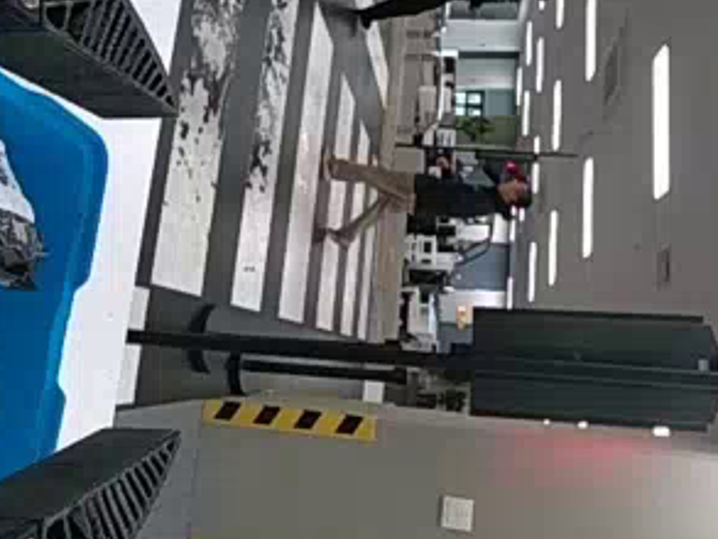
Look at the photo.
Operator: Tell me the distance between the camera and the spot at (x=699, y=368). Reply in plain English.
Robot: In camera coordinates, the spot at (x=699, y=368) has a depth of 1.50 m.
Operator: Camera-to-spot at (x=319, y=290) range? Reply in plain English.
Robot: The image puts the spot at (x=319, y=290) at a depth of 4.40 m.
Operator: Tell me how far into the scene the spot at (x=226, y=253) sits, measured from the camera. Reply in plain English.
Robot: The spot at (x=226, y=253) lies at roughly 2.62 m from the camera.
